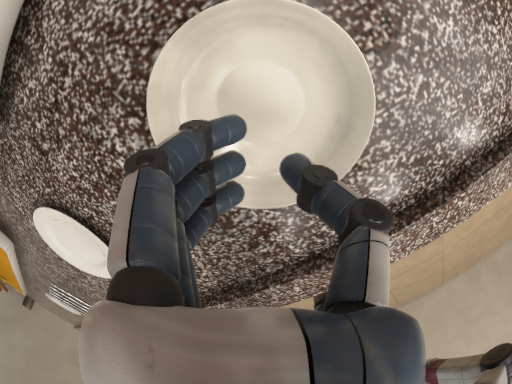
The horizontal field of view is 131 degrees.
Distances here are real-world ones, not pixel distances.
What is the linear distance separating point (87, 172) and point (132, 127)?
12.7cm

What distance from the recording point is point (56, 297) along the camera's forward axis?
0.708 m

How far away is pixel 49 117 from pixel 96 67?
0.124 m

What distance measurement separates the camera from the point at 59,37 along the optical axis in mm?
145

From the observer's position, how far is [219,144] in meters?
0.107

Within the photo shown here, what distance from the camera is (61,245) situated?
41.0 cm

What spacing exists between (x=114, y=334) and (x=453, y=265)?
4007 millimetres

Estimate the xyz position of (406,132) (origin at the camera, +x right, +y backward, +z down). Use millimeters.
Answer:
(187, -228, -74)

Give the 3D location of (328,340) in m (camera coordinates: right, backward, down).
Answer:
(0.011, -0.028, 0.023)

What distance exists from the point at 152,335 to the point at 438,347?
4.478 metres

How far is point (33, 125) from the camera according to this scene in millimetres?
215

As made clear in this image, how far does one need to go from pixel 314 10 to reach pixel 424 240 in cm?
39.0

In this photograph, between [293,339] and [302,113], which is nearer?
[293,339]

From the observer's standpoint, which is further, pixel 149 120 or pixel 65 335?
pixel 65 335

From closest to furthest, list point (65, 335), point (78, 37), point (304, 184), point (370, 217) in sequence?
point (370, 217)
point (304, 184)
point (78, 37)
point (65, 335)

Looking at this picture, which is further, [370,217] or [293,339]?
[370,217]

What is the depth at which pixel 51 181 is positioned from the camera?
0.939 ft

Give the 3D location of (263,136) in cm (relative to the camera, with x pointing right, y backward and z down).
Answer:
(0.8, -23.5, -5.9)

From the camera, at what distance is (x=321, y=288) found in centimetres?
40.8

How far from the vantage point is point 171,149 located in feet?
0.273

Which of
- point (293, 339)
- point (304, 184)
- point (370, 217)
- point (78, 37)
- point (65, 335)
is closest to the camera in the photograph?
point (293, 339)

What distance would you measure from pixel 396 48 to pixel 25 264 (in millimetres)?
1368

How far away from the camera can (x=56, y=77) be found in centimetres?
17.7
